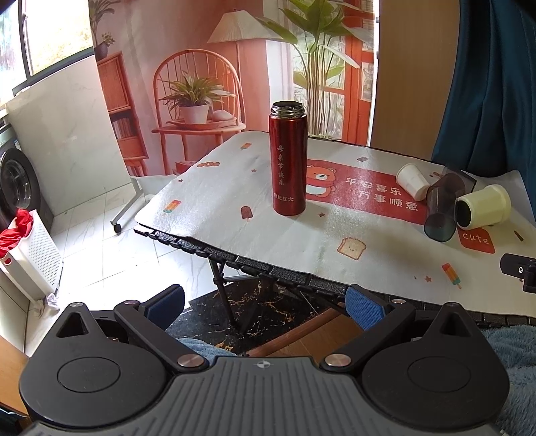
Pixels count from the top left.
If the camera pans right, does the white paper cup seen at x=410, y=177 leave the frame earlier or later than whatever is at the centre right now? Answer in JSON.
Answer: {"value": "later"}
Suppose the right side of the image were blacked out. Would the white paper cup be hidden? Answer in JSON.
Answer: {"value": "yes"}
